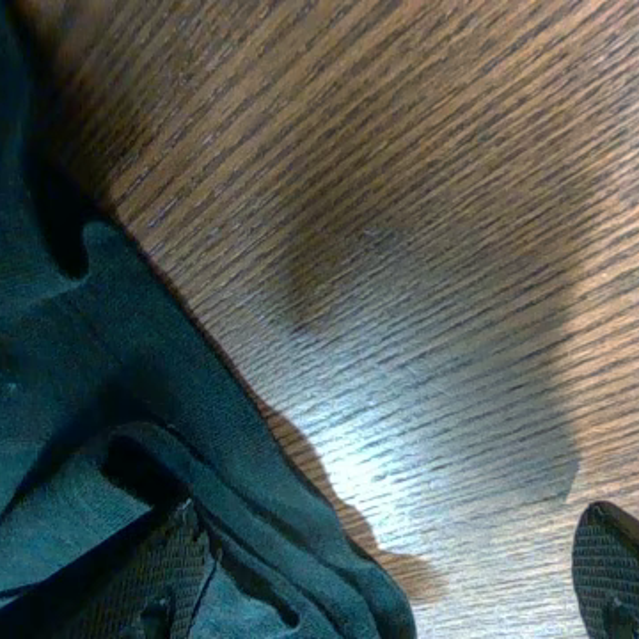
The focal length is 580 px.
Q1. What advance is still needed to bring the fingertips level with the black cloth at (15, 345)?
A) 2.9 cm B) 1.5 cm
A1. A) 2.9 cm

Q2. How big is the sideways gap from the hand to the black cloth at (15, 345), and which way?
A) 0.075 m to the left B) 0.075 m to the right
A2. A) 0.075 m to the left

